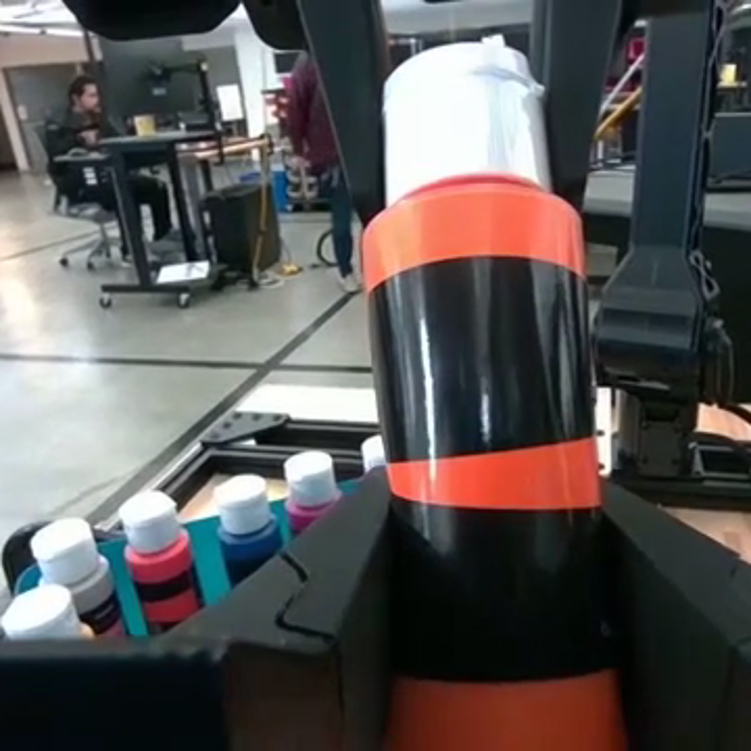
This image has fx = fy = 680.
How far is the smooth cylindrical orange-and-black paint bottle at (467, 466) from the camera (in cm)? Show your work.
Real size ≈ 2.7 cm
Edges: (389, 471), (595, 460)
Size in pixels = sqrt((595 - 389)^2 + (471 - 460)^2) = 206 px
Distance from the camera = focal length * real size / size in pixels = 680 * 2.7 / 206 = 8.9 cm
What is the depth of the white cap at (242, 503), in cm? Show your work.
Real size ≈ 3.2 cm
Edges: (237, 476), (248, 533)
Size in pixels = sqrt((248 - 237)^2 + (533 - 476)^2) = 58 px
Distance from the camera = focal length * real size / size in pixels = 680 * 3.2 / 58 = 37.5 cm
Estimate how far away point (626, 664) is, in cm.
8.3
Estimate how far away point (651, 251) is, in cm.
43.7
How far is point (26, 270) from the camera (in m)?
4.916
